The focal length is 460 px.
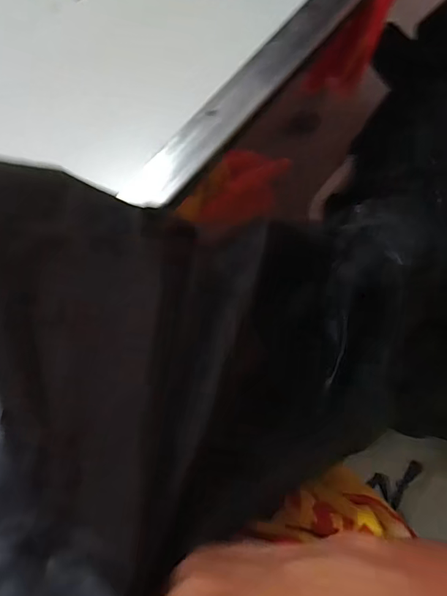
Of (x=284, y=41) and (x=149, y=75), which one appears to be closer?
(x=284, y=41)

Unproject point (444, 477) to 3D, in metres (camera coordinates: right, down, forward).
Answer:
(0.533, 0.429, 1.182)

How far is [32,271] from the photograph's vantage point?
8.24 inches

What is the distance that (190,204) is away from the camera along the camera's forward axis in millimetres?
1362

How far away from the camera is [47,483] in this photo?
6.26 inches

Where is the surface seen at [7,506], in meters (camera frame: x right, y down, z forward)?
(-0.071, 0.067, 0.152)

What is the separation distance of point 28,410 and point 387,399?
41.8cm

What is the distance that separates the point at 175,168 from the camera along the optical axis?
1.695 ft

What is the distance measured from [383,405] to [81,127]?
1.721 ft

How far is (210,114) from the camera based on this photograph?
524 millimetres

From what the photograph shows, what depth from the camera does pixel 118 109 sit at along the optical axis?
630 mm

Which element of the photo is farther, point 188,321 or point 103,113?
point 103,113

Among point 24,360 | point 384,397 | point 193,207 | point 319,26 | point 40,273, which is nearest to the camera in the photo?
point 24,360

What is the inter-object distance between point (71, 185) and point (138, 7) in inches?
17.76

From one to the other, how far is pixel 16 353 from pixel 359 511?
358 millimetres

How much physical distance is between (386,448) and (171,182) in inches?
39.77

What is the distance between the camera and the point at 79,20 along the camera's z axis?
582mm

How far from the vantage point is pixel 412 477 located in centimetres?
121.2

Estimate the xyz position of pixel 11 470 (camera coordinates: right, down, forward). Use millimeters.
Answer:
(-72, 57, 156)

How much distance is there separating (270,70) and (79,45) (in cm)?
27.1

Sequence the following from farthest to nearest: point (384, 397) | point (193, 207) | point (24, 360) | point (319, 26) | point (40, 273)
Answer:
point (193, 207), point (319, 26), point (384, 397), point (40, 273), point (24, 360)

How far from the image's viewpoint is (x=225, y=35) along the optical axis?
0.621 m

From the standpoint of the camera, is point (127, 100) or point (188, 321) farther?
point (127, 100)
